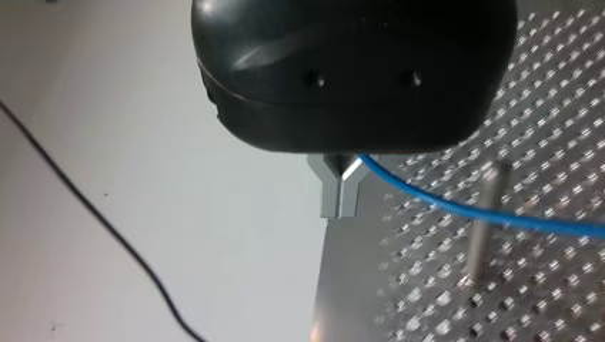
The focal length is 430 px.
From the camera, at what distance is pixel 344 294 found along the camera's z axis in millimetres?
325

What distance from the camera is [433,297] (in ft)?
1.01

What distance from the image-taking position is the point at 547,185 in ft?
1.07

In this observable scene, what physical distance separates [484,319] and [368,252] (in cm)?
9.2

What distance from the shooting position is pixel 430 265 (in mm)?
319

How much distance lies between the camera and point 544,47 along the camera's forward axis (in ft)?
1.25

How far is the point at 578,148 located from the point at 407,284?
168mm

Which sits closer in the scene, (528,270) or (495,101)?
(528,270)

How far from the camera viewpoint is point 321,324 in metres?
0.32

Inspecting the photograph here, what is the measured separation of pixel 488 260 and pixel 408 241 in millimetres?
57

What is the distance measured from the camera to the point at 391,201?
35.1 cm

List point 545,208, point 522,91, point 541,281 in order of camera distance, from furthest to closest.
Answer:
point 522,91, point 545,208, point 541,281

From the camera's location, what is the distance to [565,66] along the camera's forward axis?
1.209 feet

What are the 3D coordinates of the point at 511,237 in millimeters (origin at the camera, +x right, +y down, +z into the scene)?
(147, 38, 315)

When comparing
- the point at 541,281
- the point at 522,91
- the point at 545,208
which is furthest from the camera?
the point at 522,91

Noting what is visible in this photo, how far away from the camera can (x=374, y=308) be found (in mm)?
315

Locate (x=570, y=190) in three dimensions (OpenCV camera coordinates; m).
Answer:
(0.193, 0.004, 0.320)

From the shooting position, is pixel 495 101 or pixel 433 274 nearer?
pixel 433 274

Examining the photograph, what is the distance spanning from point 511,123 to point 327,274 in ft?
0.64

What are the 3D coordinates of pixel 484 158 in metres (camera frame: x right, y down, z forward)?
(0.142, -0.021, 0.348)

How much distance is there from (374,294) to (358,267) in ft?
0.08
